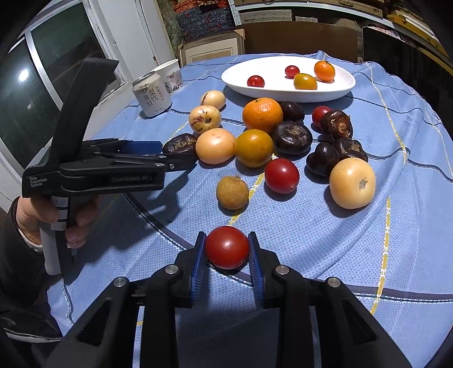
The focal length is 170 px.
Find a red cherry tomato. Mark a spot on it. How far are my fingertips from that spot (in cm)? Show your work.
Where the fingertips would meet: at (229, 241), depth ≈ 12.9 cm
Red cherry tomato: at (226, 248), depth ≈ 10.6 cm
Ahead = object depth - fingertip depth = 10.6 - 12.9 = -2.3 cm
Right of the fingertips ≈ -0.2 cm
Down from the fingertips ≈ -0.2 cm
Total distance = √(ahead² + right² + down²) = √((-2.3)² + (-0.2)² + (-0.2)²) = 2.3 cm
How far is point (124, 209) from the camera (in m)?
0.183
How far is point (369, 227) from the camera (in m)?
0.108
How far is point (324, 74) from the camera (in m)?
0.240
